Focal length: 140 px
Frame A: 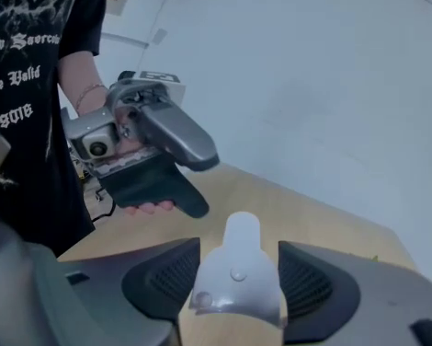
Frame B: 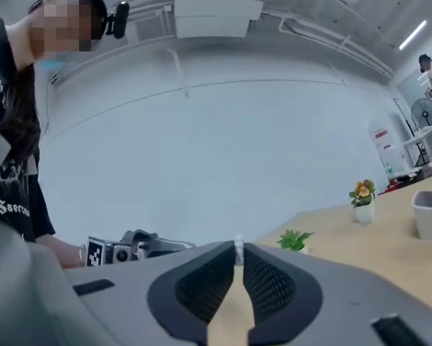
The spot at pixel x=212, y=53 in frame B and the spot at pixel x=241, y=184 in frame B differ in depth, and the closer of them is the spot at pixel x=241, y=184 in frame B.
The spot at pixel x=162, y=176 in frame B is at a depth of 1.019 m.
